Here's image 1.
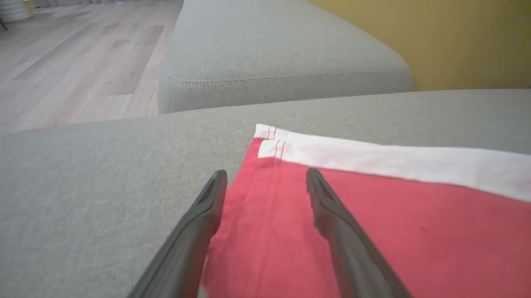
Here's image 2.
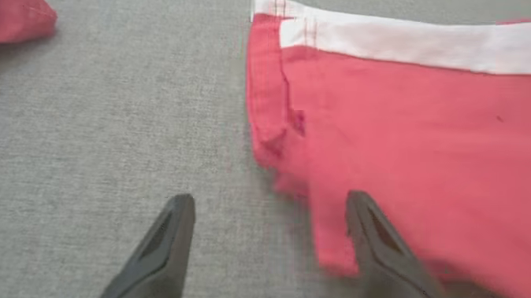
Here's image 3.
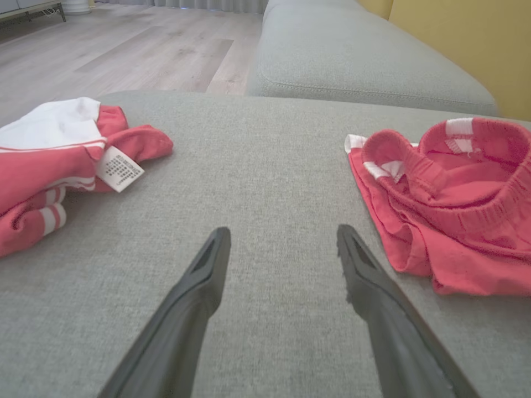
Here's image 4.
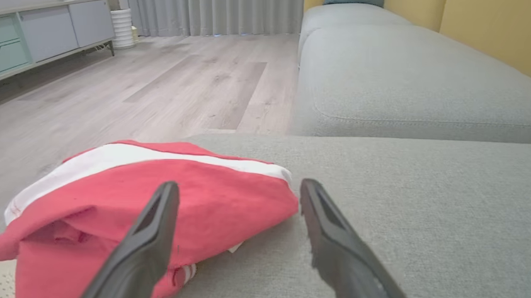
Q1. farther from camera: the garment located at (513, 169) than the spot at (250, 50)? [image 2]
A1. no

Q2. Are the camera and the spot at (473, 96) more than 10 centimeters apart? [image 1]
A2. yes

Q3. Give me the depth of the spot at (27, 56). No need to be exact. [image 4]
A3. approx. 184 centimeters

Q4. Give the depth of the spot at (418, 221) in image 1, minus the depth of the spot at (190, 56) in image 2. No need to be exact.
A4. -7 centimeters

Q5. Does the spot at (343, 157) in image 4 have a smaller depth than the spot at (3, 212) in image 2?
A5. no

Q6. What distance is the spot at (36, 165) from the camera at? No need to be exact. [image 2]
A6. approx. 14 centimeters

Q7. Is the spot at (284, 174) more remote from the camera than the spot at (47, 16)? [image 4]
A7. no

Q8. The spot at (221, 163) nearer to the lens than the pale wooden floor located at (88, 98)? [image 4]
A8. yes

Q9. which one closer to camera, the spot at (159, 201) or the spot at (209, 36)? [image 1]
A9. the spot at (159, 201)

